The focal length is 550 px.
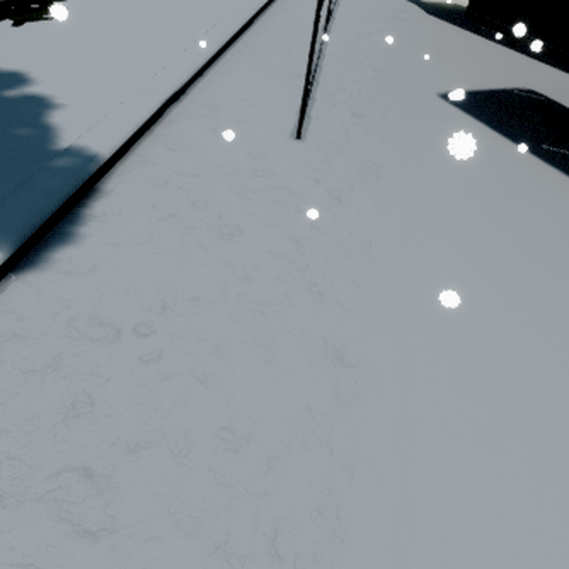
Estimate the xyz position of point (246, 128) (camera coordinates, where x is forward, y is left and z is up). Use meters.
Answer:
(6.43, 0.41, 1.85)

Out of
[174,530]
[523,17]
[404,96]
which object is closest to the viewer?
[174,530]

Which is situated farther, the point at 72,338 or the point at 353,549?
the point at 72,338

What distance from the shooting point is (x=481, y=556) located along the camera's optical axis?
301cm

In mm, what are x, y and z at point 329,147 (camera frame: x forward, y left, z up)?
(6372, -563, 1644)

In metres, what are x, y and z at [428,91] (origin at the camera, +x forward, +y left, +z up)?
(8.87, -2.49, 3.34)

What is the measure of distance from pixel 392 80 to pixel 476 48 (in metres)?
4.29

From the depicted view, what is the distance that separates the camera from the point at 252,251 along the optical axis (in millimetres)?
4635

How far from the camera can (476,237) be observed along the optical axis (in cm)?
550

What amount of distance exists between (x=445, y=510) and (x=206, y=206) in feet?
10.5

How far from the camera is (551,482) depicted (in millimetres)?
3375

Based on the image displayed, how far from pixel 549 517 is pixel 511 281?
2352 millimetres

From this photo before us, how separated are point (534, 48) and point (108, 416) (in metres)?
7.00

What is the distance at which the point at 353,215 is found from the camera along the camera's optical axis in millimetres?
5357

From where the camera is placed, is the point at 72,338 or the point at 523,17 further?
the point at 523,17

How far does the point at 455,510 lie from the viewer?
320 centimetres

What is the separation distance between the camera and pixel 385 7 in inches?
511

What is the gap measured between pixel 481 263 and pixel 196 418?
3.16 meters

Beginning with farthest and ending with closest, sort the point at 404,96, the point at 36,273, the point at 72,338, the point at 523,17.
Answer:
1. the point at 404,96
2. the point at 523,17
3. the point at 36,273
4. the point at 72,338

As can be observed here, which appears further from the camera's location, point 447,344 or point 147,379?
point 447,344

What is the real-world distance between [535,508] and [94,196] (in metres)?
4.16

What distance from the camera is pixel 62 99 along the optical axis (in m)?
5.98

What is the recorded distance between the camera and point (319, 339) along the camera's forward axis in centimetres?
399
